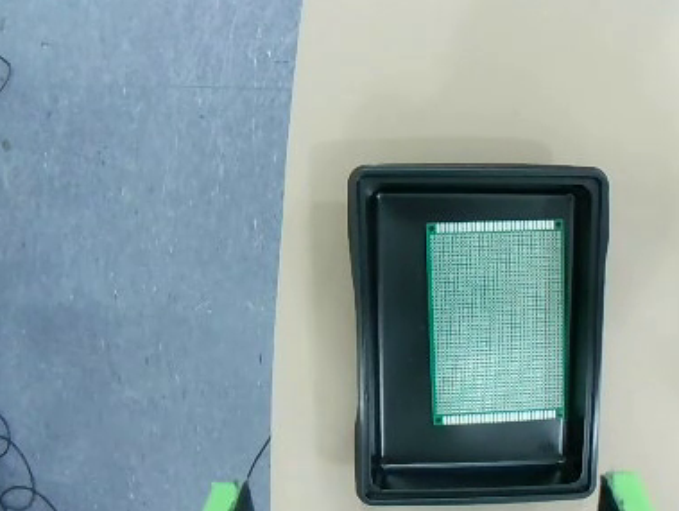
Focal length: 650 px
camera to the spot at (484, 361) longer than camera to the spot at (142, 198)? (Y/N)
N
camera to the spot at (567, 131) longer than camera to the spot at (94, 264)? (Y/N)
N
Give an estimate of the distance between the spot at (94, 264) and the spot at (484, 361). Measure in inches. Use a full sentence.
The distance of the spot at (94, 264) from the spot at (484, 361) is about 43.8 in.
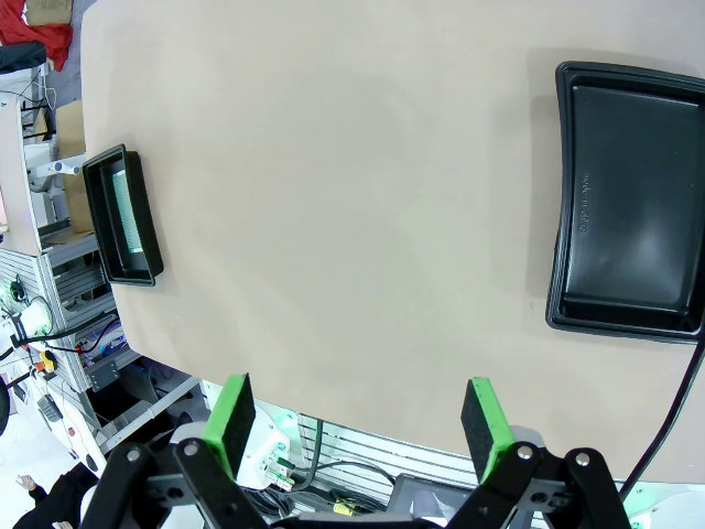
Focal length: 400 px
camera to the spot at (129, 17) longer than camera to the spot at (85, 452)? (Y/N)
N
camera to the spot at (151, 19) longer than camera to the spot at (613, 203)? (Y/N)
Y
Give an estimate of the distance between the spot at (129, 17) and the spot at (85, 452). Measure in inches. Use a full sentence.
The distance of the spot at (129, 17) from the spot at (85, 452) is about 76.3 in.
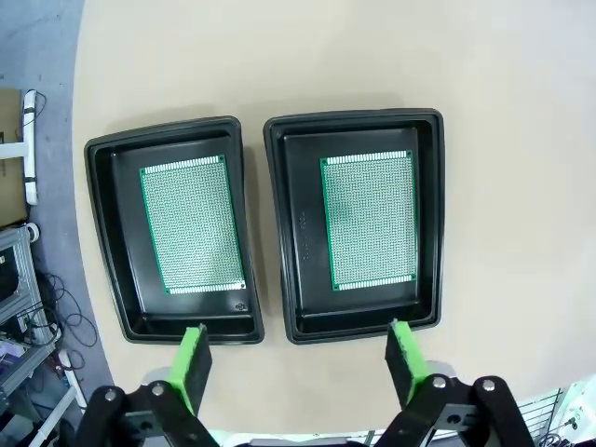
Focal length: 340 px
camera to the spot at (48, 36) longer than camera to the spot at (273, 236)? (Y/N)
Y
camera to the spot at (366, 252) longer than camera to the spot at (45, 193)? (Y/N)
N
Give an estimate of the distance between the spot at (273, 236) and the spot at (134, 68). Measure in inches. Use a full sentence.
The distance of the spot at (273, 236) from the spot at (134, 68) is about 7.7 in.
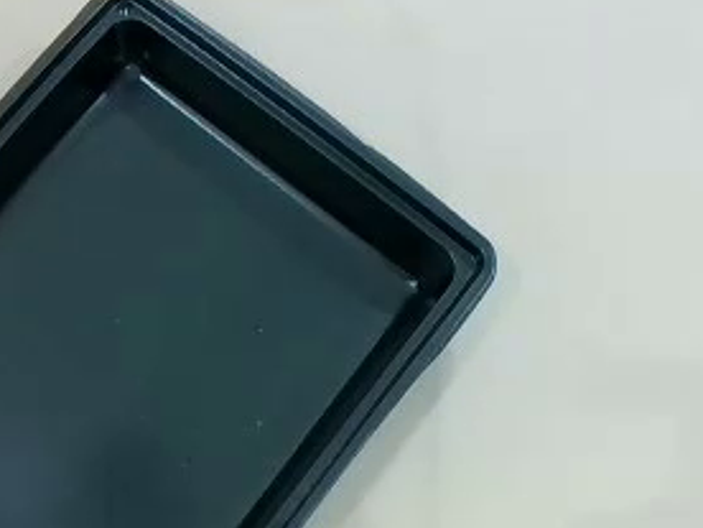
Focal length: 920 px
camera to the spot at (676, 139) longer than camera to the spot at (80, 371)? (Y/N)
Y
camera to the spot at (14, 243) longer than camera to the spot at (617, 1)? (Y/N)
N
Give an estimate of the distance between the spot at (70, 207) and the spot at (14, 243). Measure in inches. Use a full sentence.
The distance of the spot at (70, 207) from the spot at (14, 243) is about 0.8 in.
